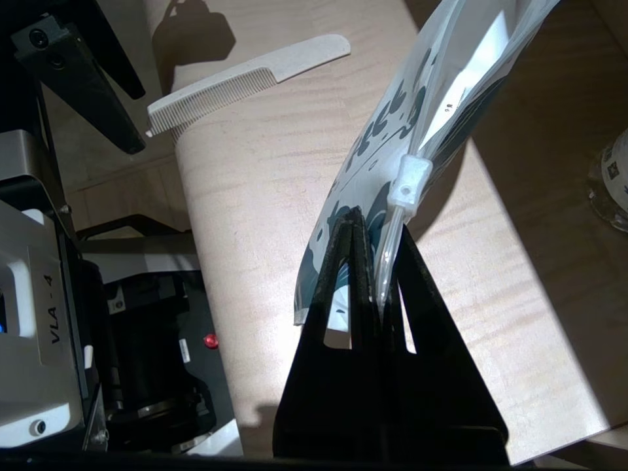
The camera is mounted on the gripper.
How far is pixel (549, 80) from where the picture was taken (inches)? about 12.5 in
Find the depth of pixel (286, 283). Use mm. about 271 mm
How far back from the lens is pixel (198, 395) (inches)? about 31.2 in
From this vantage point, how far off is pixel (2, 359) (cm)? about 28.1 cm
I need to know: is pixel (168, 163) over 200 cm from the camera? no
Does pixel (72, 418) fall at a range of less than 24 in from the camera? yes
